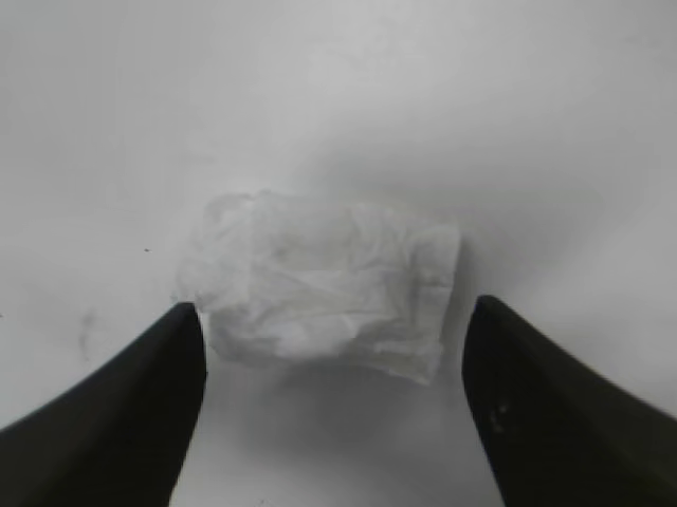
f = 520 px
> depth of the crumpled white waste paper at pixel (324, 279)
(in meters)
0.131
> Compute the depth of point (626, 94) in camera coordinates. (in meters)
0.131
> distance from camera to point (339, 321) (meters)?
0.129
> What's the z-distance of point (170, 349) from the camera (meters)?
0.098
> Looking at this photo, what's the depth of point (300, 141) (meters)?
0.143
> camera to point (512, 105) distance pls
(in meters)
0.134
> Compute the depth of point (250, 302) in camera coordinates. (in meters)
0.131
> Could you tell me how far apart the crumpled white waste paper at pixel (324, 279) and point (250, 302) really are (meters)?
0.020
